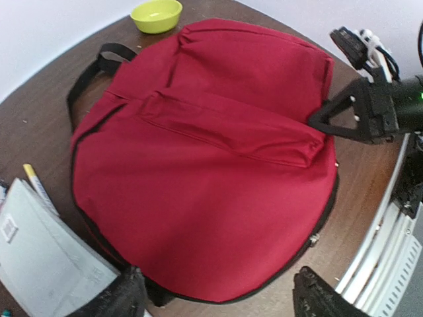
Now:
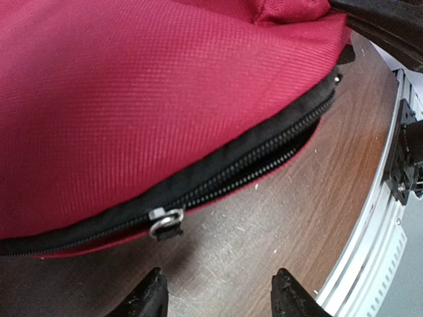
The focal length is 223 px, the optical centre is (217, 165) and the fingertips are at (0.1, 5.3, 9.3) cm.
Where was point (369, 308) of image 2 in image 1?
[388, 300]
